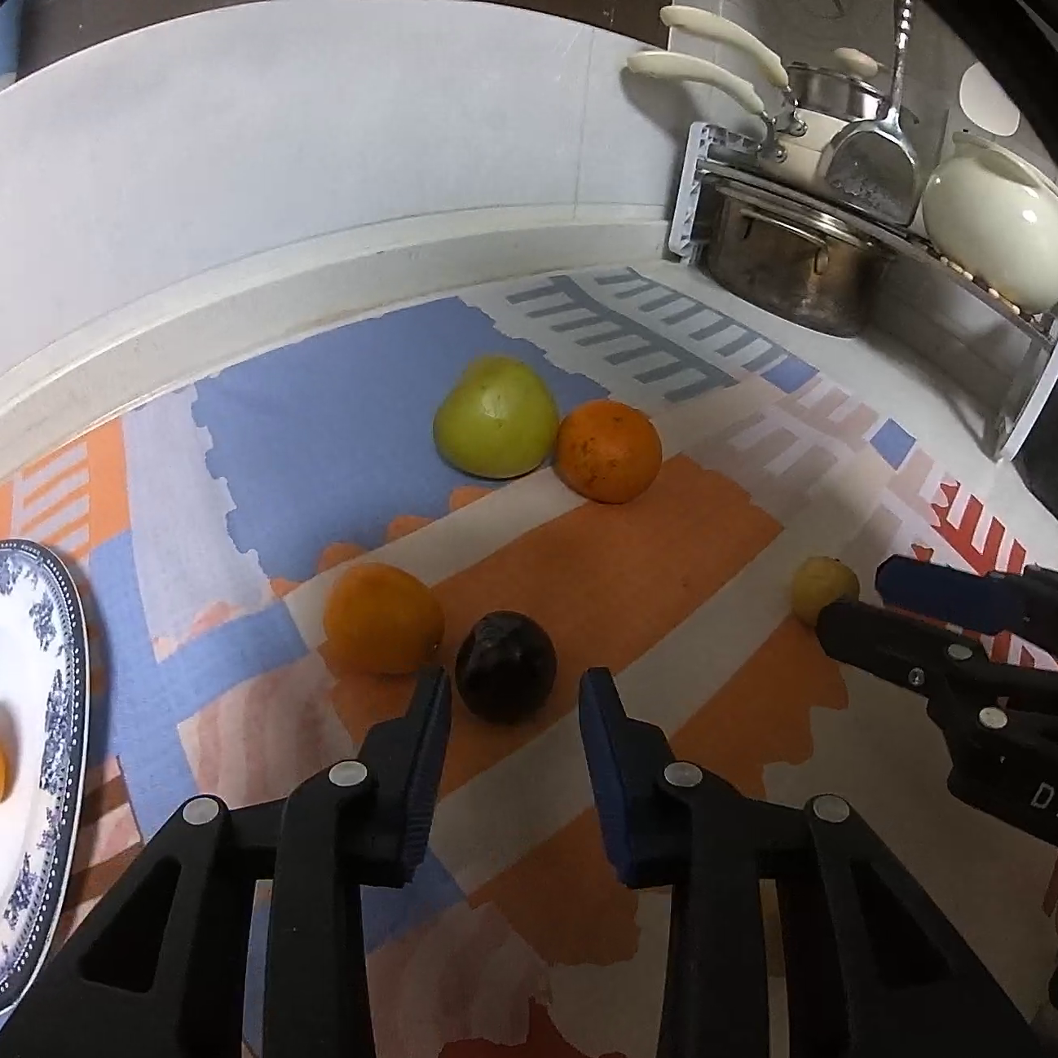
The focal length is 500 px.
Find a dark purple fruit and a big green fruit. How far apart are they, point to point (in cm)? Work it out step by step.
Dark purple fruit: at (509, 656), depth ≈ 12.5 cm
Big green fruit: at (495, 428), depth ≈ 17.4 cm
Gap in the image plane ≈ 7.1 cm
Depth gap = 17.4 - 12.5 = 4.9 cm
Distance = √(gap in the image plane² + depth gap²) = √(7.1² + 4.9²) = 8.6 cm
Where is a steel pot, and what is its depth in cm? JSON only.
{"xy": [798, 262], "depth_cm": 33.5}
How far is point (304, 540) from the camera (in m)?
0.174
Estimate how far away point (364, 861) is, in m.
0.063
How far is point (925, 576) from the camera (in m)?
0.129
